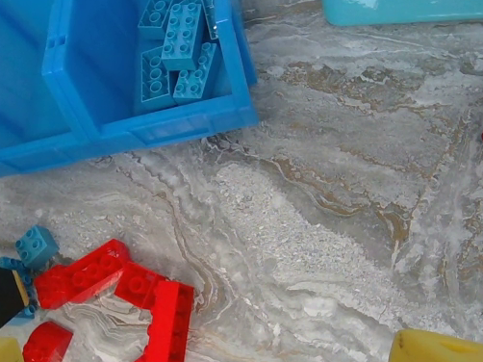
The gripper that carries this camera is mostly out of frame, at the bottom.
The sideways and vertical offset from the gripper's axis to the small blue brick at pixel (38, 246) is 6.4 in to the left and 4.7 in down.
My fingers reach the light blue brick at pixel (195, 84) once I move 0.2 in to the left, 1.1 in up and 12.2 in forward.
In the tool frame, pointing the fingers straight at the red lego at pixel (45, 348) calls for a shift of 5.6 in to the left and 7.3 in down.
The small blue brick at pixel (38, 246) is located 12.7 in from the end effector's fingertips.
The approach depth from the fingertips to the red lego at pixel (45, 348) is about 7.2 in.
